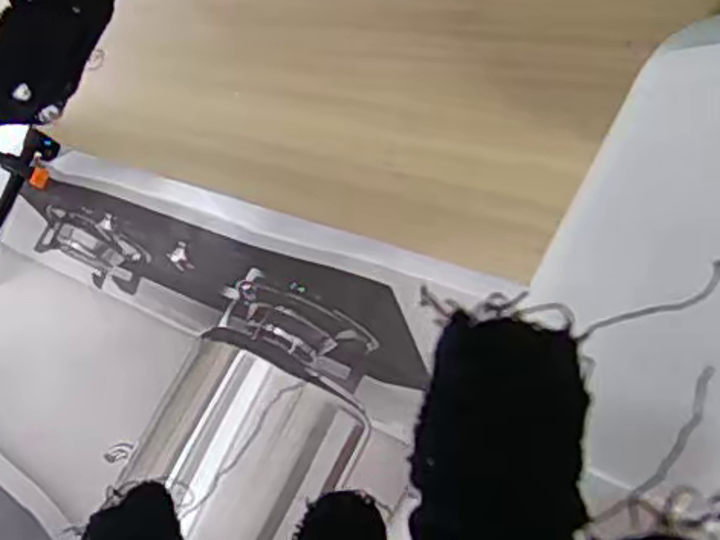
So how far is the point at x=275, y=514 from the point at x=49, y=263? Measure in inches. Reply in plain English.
The vector from the point at x=275, y=514 to the point at x=49, y=263 has a length of 20.3 in.
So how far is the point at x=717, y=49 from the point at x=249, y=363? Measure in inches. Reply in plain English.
The vector from the point at x=717, y=49 to the point at x=249, y=363 has a length of 24.1 in.
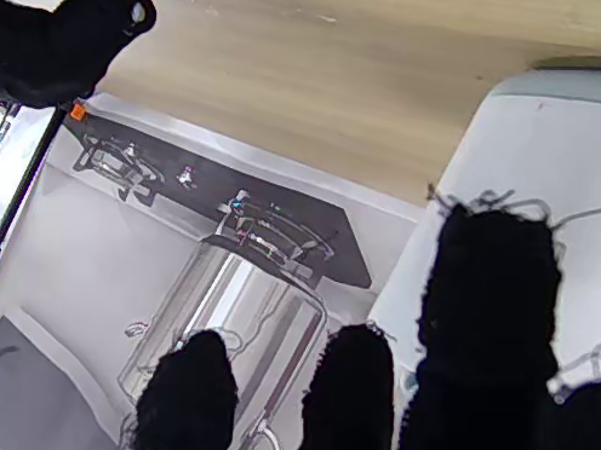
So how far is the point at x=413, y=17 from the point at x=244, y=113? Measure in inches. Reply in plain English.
The vector from the point at x=413, y=17 to the point at x=244, y=113 has a length of 15.1 in.
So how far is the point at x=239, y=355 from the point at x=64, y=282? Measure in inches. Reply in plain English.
The vector from the point at x=239, y=355 to the point at x=64, y=282 has a length of 16.2 in.
